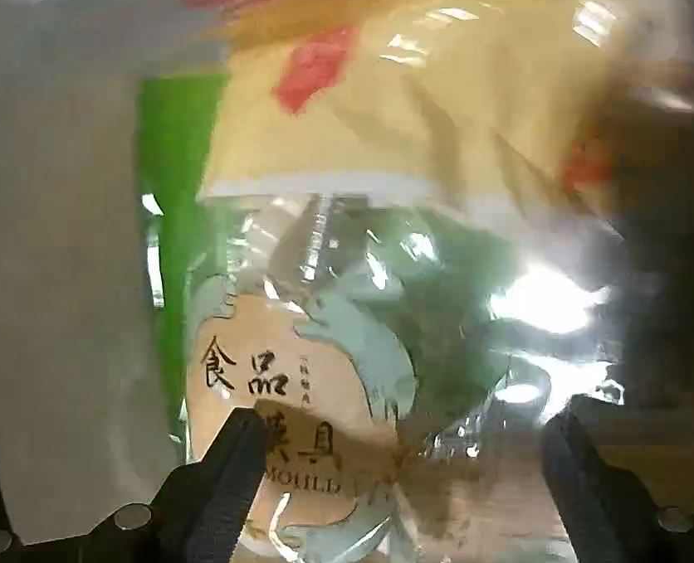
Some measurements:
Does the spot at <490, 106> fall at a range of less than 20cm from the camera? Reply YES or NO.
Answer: YES.
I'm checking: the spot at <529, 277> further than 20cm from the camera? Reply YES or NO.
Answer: NO.
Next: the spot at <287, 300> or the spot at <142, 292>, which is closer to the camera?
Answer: The spot at <287, 300>.
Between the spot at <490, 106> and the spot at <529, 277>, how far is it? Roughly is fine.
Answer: About 4cm.
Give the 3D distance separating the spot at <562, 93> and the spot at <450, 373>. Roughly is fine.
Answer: About 7cm.
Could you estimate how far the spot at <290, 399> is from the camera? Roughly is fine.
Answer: About 13cm.
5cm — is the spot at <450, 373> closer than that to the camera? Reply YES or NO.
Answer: NO.
